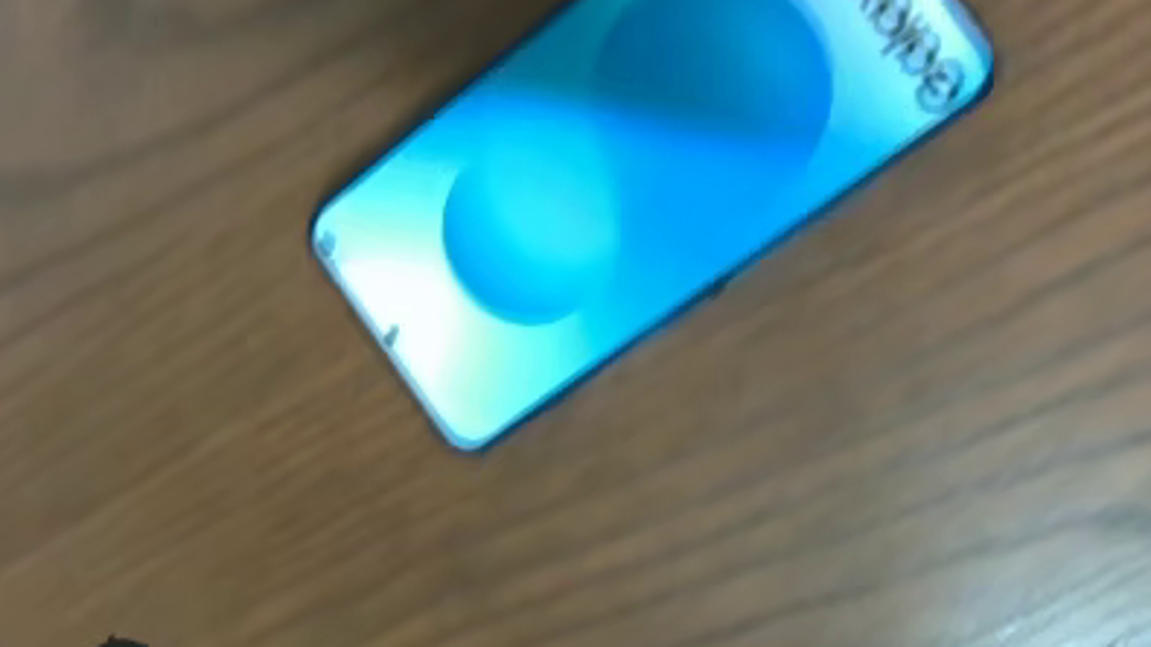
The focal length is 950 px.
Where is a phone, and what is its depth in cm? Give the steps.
Location: (773, 48)
Edges: (554, 14), (739, 269)
Size in pixels = sqrt((739 - 554)**2 + (269 - 14)**2) = 315 px
True size ~ 7.2 cm
Distance = focal length * true size / size in pixels = 950 * 7.2 / 315 = 21.7 cm
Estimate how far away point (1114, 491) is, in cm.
21.3
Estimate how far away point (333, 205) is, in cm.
23.4
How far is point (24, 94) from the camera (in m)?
0.258
